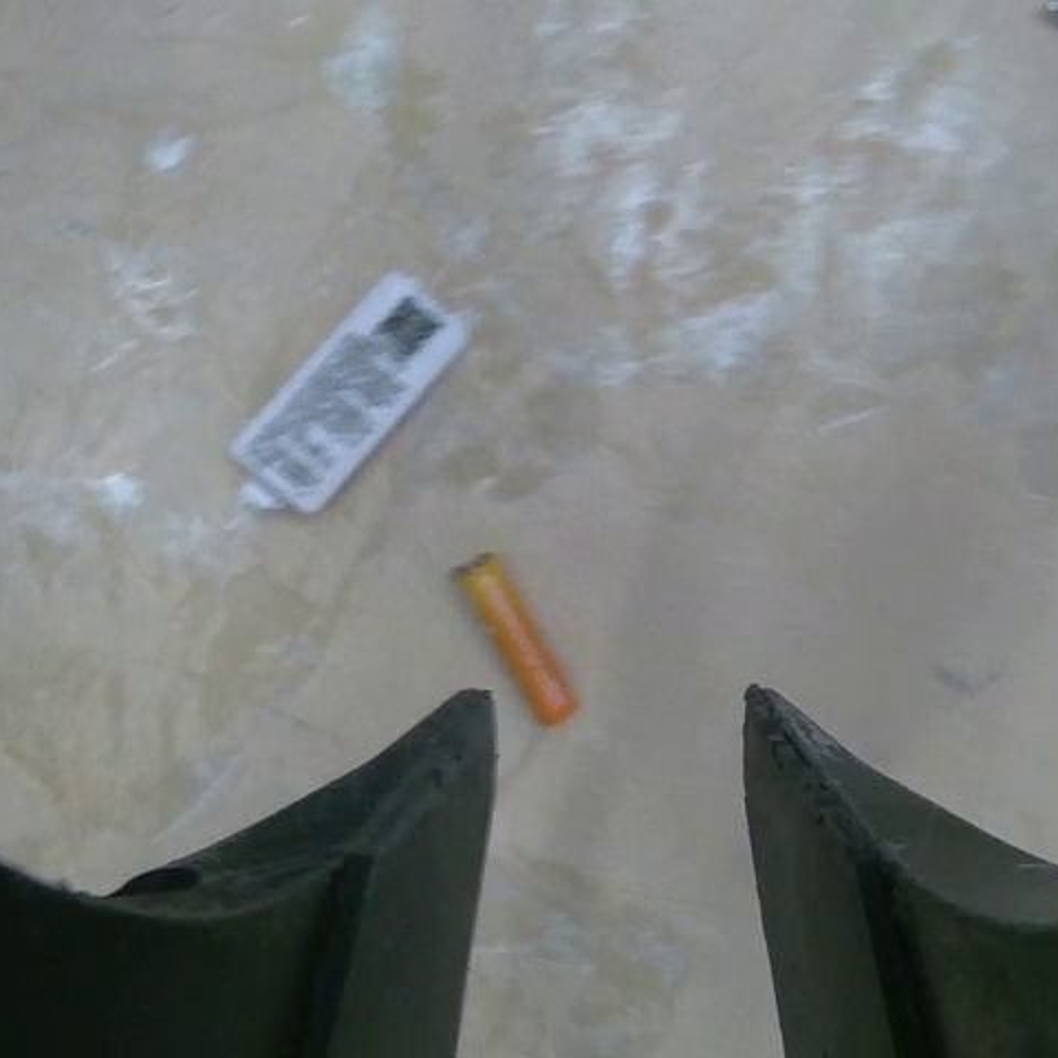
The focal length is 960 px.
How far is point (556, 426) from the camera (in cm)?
22.9
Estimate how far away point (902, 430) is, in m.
0.241
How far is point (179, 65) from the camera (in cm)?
20.8
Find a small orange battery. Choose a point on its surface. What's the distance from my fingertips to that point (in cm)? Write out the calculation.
Where the fingertips would meet: pixel (613, 711), depth ≈ 14.8 cm
Small orange battery: pixel (534, 666), depth ≈ 22.8 cm
Ahead = object depth - fingertip depth = 22.8 - 14.8 = 8.0 cm
Right of the fingertips ≈ -2.0 cm
Down from the fingertips ≈ 0.4 cm
Distance = √(ahead² + right² + down²) = √(8.0² + (-2.0)² + 0.4²) = 8.3 cm
